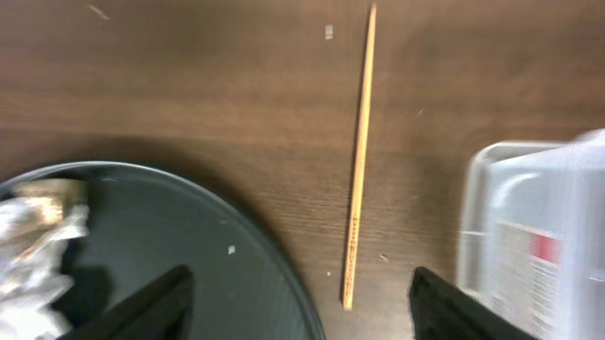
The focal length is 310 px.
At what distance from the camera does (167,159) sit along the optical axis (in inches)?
10.59

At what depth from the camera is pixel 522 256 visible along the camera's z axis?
0.182 meters

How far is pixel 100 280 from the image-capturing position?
0.872 ft

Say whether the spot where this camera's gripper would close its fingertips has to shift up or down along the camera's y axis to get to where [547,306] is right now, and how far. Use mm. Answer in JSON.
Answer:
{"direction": "down", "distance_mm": 35}

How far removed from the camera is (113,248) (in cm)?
26.6

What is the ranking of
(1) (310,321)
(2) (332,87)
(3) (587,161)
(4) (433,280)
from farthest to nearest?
(2) (332,87), (1) (310,321), (3) (587,161), (4) (433,280)

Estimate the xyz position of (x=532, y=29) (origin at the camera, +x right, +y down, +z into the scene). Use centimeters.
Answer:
(19.3, -11.6, 25.2)

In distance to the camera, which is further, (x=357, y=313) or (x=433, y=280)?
(x=357, y=313)

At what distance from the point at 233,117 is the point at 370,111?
118mm

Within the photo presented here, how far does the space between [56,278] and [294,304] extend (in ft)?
0.650

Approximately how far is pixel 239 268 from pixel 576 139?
0.295 metres

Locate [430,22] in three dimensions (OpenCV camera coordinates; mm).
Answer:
(111, -124, 258)

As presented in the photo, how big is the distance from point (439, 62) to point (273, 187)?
6.87 inches

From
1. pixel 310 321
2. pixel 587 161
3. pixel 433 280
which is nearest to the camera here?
pixel 433 280

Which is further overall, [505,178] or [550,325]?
[505,178]

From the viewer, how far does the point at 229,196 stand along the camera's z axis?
0.262 m

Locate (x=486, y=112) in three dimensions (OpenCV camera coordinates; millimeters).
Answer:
(154, -46, 252)

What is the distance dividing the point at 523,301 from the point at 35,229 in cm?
34.8

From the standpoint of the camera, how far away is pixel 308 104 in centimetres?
26.3

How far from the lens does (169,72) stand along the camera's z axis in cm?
27.2

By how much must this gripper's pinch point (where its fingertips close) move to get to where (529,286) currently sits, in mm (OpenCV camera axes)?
(130, 31, 76)

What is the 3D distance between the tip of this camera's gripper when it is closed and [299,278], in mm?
165

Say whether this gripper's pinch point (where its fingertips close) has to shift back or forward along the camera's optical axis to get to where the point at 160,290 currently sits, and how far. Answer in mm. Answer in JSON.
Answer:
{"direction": "back", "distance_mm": 20}

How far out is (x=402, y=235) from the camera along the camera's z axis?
0.829 feet

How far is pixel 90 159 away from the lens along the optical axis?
251 millimetres

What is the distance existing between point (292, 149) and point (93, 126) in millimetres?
182
